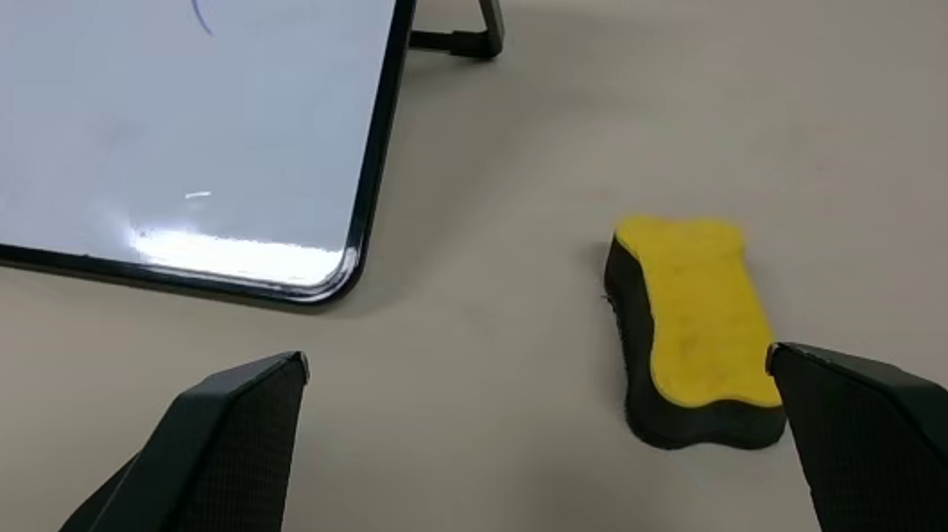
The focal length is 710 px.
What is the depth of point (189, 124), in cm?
20.0
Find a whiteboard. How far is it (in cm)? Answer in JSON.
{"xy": [140, 63], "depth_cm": 20.5}
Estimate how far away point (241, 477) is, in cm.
7.7
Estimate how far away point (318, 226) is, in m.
0.191
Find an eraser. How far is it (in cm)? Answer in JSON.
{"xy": [694, 326], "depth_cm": 17.6}
